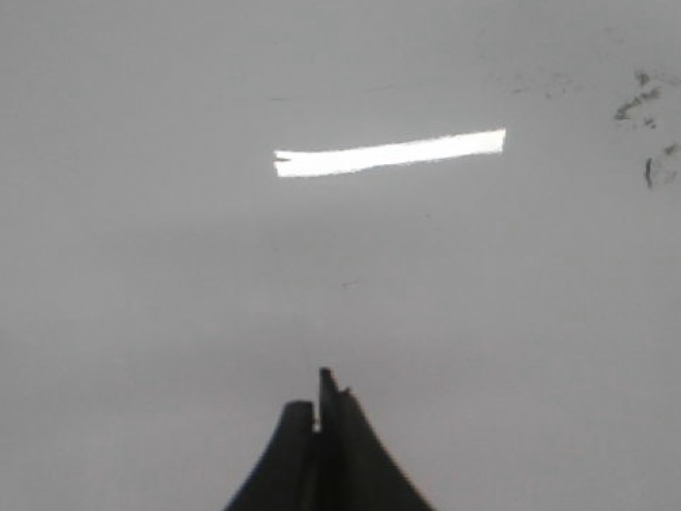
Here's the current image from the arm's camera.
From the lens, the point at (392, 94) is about 13.9 inches away.
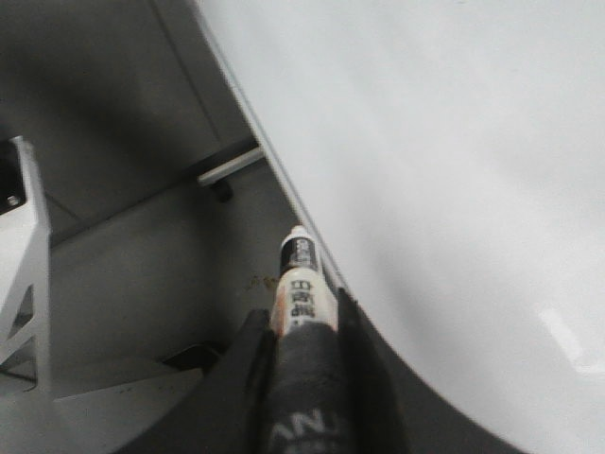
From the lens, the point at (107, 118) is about 35.9 inches away.
